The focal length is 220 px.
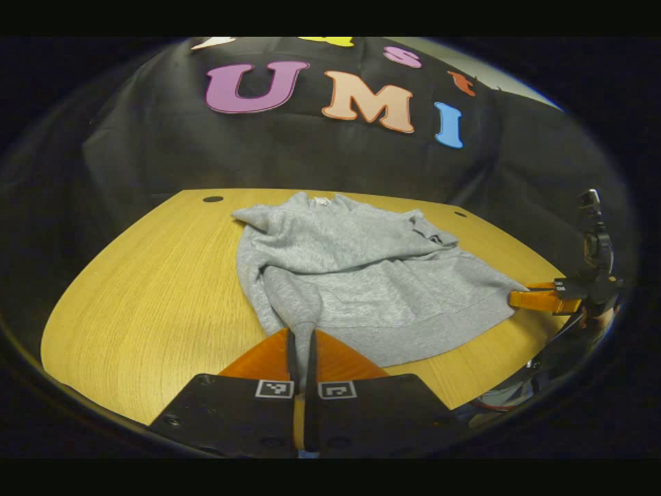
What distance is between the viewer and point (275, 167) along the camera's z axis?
0.667 meters

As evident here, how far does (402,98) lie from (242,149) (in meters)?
0.594

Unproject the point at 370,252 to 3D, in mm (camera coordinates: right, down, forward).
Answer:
(59, 7, 324)

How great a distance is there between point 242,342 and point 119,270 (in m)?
0.237

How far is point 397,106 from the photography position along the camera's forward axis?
587 millimetres

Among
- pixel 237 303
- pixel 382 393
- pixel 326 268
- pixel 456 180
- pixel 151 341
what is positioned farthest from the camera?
pixel 456 180

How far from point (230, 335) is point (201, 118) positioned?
721mm

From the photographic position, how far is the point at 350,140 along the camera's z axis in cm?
64.5

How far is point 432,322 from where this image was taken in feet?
0.709

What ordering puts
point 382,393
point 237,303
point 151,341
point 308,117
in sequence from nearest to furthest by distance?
point 382,393 → point 151,341 → point 237,303 → point 308,117

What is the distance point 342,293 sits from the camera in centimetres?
25.7

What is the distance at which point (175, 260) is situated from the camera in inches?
10.37

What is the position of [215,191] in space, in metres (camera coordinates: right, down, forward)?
(-0.368, -0.213, 0.625)

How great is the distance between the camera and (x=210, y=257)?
286mm

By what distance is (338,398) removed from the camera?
0.064 meters

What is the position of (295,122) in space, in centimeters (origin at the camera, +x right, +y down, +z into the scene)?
(-10.0, -45.7, 59.0)

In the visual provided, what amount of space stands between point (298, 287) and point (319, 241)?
127mm

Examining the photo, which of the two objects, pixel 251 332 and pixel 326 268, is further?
pixel 326 268

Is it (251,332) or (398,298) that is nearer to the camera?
(251,332)

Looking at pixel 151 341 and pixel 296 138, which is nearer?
pixel 151 341

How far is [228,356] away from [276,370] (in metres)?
0.097

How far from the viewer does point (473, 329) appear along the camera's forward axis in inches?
8.18

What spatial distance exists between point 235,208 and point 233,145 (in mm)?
299
